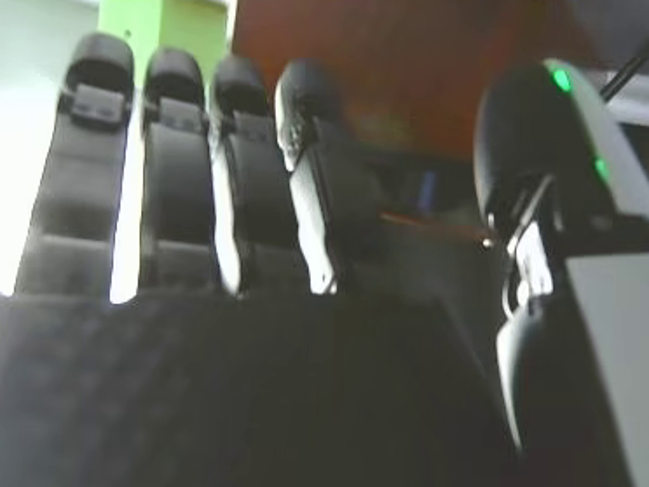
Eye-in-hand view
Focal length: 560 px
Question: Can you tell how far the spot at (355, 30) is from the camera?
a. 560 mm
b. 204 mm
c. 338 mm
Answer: b.

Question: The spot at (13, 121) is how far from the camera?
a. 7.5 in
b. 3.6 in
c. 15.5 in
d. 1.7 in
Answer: c.

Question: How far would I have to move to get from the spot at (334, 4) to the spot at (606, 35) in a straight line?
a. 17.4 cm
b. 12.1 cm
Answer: b.

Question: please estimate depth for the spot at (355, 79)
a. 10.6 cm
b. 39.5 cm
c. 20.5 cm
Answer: c.

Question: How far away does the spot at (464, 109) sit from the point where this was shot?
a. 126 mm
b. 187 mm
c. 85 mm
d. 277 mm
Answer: b.

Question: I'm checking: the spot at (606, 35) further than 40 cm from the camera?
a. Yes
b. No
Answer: b.

